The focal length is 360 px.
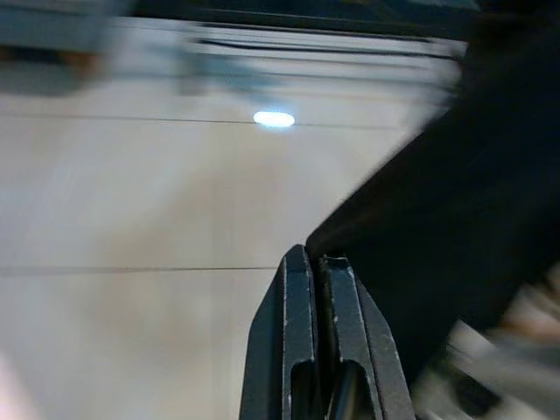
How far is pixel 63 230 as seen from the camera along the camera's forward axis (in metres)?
0.854

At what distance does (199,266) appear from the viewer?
0.855 m

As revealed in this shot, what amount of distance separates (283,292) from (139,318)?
0.813 m

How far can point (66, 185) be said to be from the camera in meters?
0.907

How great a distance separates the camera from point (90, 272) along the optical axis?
822 millimetres

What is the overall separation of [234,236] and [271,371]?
84.4cm

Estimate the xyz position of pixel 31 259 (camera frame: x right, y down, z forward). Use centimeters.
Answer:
(-58.4, 11.8, 82.0)

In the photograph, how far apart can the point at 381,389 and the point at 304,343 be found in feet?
0.052

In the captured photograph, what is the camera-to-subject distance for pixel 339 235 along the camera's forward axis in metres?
0.097

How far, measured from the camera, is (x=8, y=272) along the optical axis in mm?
805

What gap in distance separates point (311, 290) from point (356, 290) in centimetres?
1.0

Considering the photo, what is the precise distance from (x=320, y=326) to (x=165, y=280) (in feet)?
2.694

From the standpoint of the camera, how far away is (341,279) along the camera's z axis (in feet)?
0.274

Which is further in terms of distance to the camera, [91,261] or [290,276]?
[91,261]

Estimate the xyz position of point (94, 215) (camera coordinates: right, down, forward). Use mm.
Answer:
(-467, 17, 880)

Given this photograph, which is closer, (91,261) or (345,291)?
(345,291)

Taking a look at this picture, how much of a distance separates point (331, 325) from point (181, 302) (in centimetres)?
80.3

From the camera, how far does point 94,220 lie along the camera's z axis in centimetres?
87.2

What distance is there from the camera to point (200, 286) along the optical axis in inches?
32.85

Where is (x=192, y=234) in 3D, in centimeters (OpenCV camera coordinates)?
(-22.6, 6.3, 89.0)
